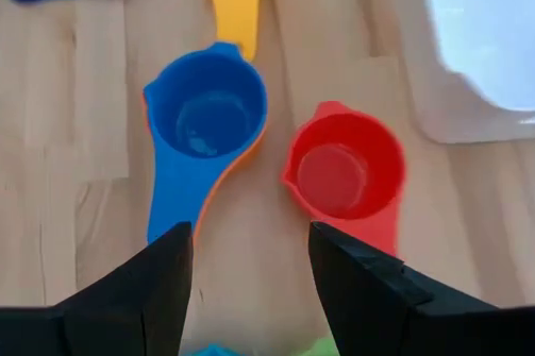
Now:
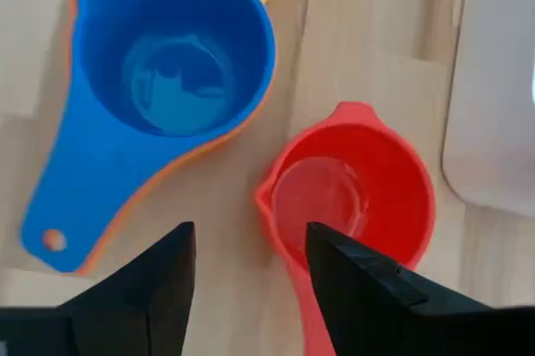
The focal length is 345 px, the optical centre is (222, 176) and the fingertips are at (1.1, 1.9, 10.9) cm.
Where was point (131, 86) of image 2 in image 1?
[186, 135]
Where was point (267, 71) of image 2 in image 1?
[264, 102]
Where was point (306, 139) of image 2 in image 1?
[303, 134]
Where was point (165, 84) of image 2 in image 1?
[206, 127]
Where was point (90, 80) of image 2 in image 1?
[166, 138]
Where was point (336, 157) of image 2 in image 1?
[330, 141]
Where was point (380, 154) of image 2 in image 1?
[356, 129]
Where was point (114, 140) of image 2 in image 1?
[188, 168]
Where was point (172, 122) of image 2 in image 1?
[217, 147]
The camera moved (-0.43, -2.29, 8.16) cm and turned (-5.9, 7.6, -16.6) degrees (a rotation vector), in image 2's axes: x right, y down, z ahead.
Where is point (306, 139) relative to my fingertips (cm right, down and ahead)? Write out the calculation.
Match in image 1: (303, 134)
Lens distortion: small
Without the rotation = (303, 134) rotated by (5.9, -7.6, 16.6) degrees = (271, 118)
Disparity in x = 271 − 306 = -35 px
Pixels from centre = 271 − 222 = 49 px
Depth = (focal length × move right − pixels from centre × move ahead) / disparity = (345 × (-0.43) − 49 × 8.16) / (-35) = (-148.35 − 399.84) / (-35) = -548.19 / (-35) = 15.7 cm
Right of the camera = (x − centre x) × depth / focal length = (306 − 222) × 15.7 / 345 = 3.8 cm
Down from the camera = (y − centre y) × depth / focal length = (139 − 176) × 15.7 / 345 = -1.7 cm
From the fingertips = (right, down, depth) − fingertips = (3.8, -1.7, 15.7) − (1.1, 1.9, 10.9) = (2.7, -3.6, 4.8) cm
Between the fingers? no
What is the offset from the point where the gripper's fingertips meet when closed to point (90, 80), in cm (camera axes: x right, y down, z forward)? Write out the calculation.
Match in image 1: (166, 138)
Lens distortion: small
Without the rotation = (166, 138) rotated by (5.9, -7.6, 16.6) degrees = (136, 78)
Disparity in x = 136 − 90 = 46 px
Pixels from centre = 136 − 222 = -86 px
Depth = (focal length × move right − pixels from centre × move ahead) / disparity = (345 × (-0.43) − (-86) × 8.16) / 46 = (-148.35 − (-701.76)) / 46 = 553.41 / 46 = 12.0 cm
Right of the camera = (x − centre x) × depth / focal length = (90 − 222) × 12.0 / 345 = -4.6 cm
Down from the camera = (y − centre y) × depth / focal length = (80 − 176) × 12.0 / 345 = -3.3 cm
From the fingertips = (right, down, depth) − fingertips = (-4.6, -3.3, 12.0) − (1.1, 1.9, 10.9) = (-5.7, -5.2, 1.1) cm
Between the fingers? no
